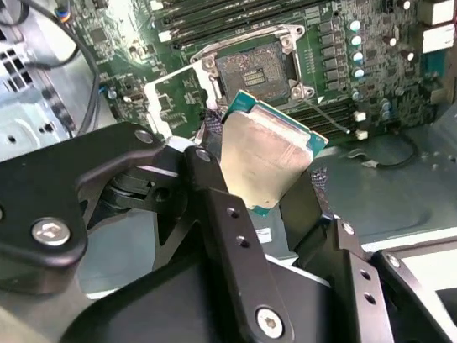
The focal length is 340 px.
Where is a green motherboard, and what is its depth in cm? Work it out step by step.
Position in the image: (311, 48)
Edge pixels: (97, 63), (443, 63)
Apparent size = 443 − 97 = 346 px
Physical size ≈ 30.5 cm
Distance = focal length × physical size ÷ apparent size = 340 × 30.5 ÷ 346 = 30.0 cm
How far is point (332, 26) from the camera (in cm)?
27.8
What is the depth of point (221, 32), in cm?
28.2
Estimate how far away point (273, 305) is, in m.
0.07
